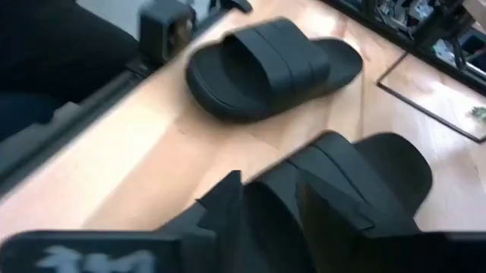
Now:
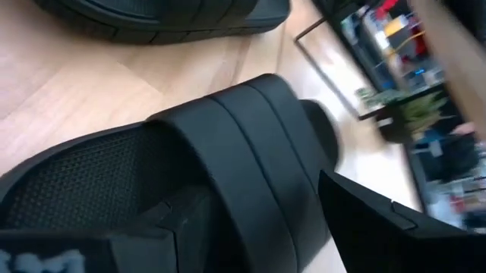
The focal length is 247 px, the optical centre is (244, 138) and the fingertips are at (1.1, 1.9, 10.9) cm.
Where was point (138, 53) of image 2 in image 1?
[260, 125]
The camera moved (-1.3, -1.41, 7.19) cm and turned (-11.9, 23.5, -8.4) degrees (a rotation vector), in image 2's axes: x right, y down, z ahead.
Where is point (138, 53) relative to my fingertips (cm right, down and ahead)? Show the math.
Same point in image 1: (260, 125)
Lens distortion: small, but the parallax is too slight for a reliable depth
Estimated depth ≈ 14.8 cm
Right of the camera = (x - centre x) · depth / focal length = (138 - 244) · 14.8 / 247 = -6.4 cm
Down from the camera = (y - centre y) · depth / focal length = (53 - 138) · 14.8 / 247 = -5.1 cm
From the fingertips = (right, down, depth) - fingertips = (-6.4, -5.1, 14.8) - (1.1, 1.9, 10.9) = (-7.5, -7.0, 3.9) cm
Is that point where the fingertips would close? no
